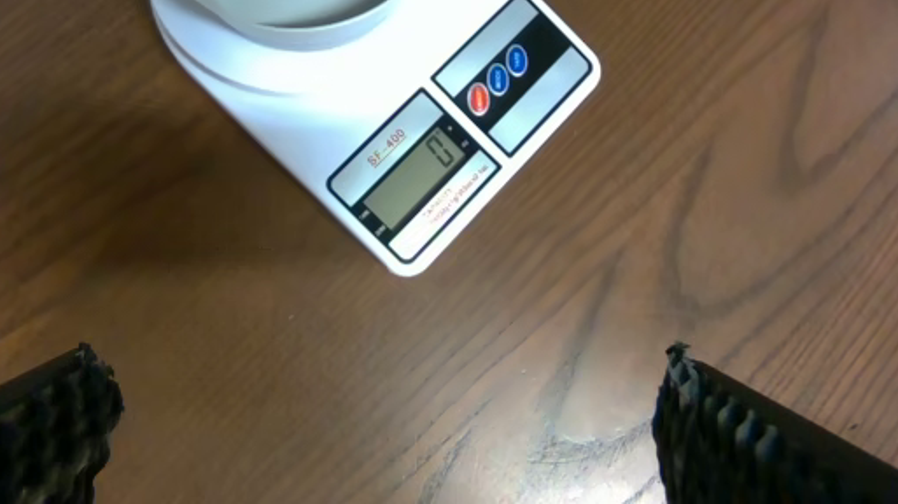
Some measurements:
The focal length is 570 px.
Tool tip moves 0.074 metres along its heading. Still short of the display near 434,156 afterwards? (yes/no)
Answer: Yes.
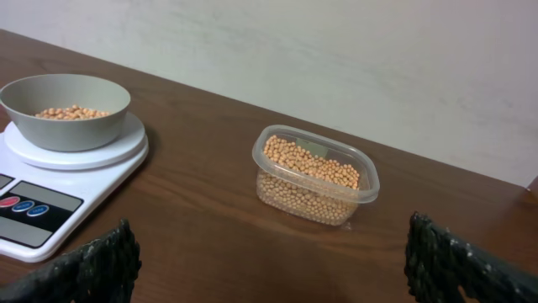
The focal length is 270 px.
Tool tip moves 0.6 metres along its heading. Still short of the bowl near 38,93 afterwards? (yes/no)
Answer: No.
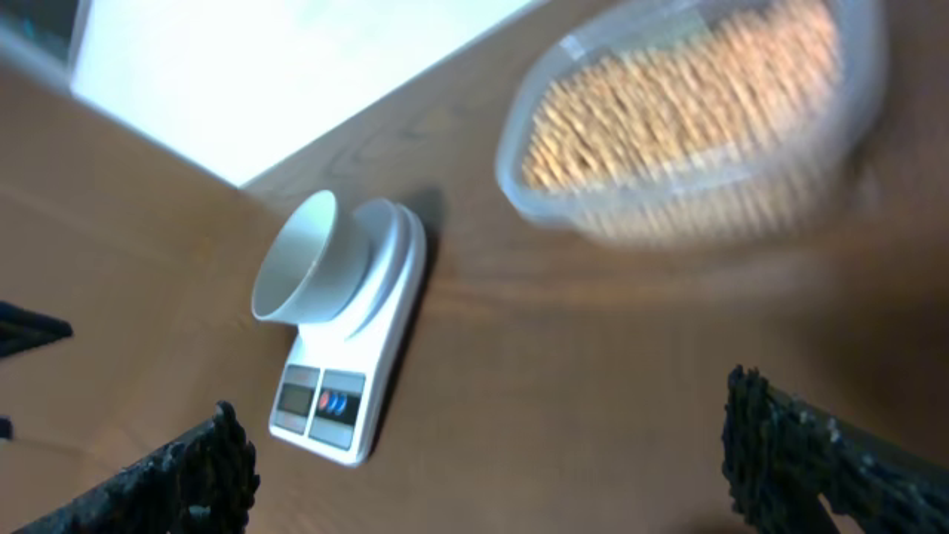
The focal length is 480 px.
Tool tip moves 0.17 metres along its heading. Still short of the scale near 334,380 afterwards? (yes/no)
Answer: Yes.
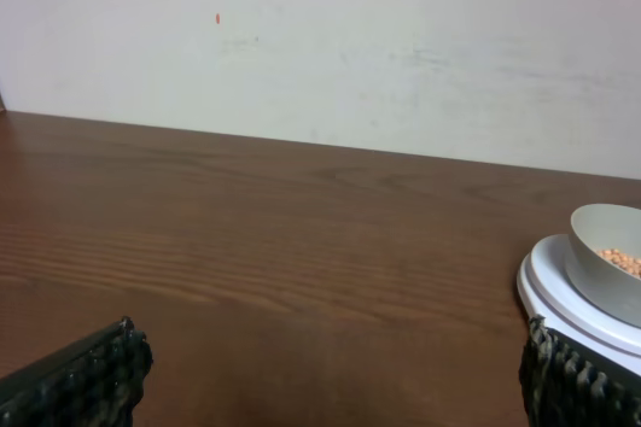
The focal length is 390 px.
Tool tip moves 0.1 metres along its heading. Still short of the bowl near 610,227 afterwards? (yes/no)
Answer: Yes.
